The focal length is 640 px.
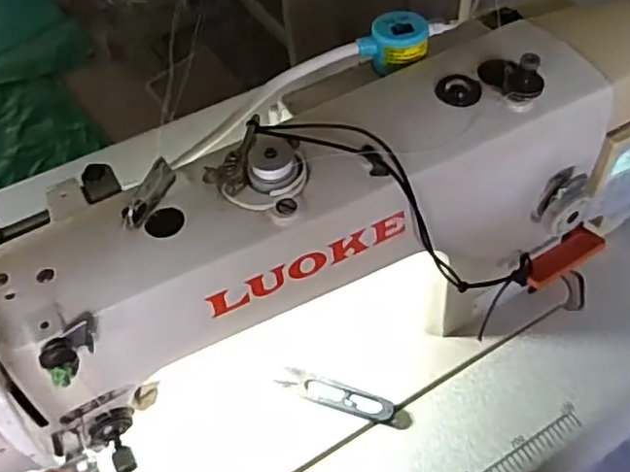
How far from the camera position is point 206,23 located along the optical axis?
2022mm

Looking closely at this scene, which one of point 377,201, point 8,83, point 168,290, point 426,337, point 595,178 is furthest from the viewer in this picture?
point 8,83

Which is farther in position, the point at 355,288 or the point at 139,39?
the point at 139,39

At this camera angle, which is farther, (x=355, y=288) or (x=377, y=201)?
(x=355, y=288)

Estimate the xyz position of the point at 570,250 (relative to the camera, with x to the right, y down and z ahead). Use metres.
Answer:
(0.210, 0.012, 0.516)

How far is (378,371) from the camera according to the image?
535 millimetres

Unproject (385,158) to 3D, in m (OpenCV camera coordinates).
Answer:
(0.042, -0.046, 0.377)

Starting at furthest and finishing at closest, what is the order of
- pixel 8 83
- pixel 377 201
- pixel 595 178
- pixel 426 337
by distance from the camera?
pixel 8 83
pixel 426 337
pixel 595 178
pixel 377 201

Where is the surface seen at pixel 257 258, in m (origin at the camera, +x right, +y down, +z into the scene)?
(-0.031, 0.012, 0.357)

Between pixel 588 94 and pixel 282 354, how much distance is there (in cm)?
31.6

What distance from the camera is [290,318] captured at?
561 millimetres

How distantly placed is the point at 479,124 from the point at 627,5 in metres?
0.194

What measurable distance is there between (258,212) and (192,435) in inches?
9.31

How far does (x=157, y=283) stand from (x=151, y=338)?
0.036m

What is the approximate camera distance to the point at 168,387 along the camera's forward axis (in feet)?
1.733

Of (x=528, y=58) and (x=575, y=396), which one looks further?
(x=575, y=396)

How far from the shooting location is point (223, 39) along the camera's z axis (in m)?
2.020

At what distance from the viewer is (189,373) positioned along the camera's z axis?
533mm

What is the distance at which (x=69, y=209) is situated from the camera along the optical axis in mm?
374

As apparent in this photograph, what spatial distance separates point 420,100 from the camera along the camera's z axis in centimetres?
41.0

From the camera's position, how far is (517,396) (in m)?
0.514

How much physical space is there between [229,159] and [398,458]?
27.2 centimetres

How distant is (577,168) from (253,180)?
244 mm
